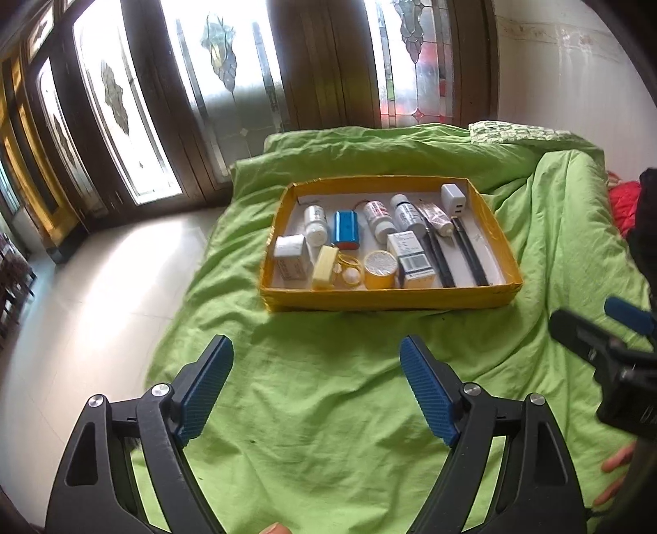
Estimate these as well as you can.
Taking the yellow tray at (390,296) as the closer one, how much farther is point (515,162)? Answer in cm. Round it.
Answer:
~11 centimetres
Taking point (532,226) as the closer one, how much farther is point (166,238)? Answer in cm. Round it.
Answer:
~104 centimetres
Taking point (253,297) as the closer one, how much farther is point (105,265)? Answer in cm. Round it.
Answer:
~101 centimetres
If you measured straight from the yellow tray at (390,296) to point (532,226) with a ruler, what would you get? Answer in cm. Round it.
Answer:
~29 centimetres
